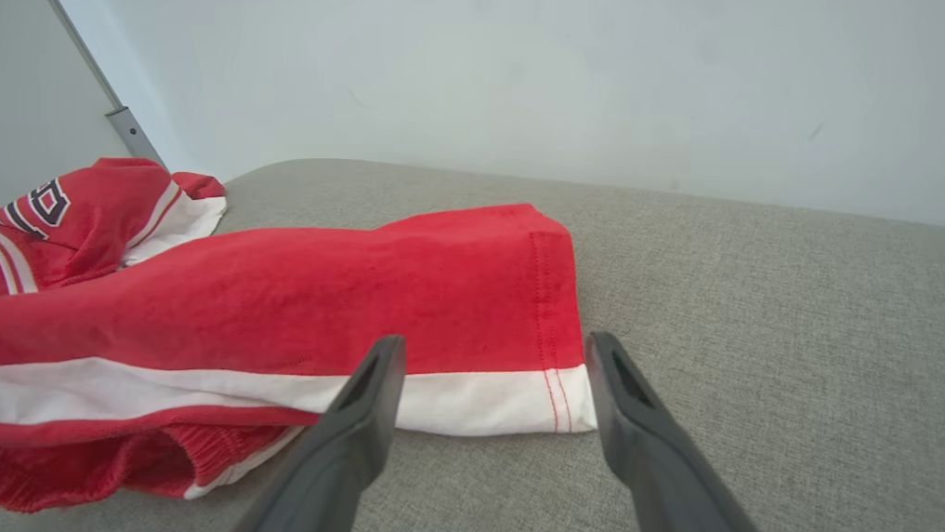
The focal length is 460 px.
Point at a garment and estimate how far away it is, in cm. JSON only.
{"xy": [137, 378], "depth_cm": 16.0}
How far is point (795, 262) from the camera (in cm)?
24.5
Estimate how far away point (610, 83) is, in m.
0.447
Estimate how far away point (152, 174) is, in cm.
36.5
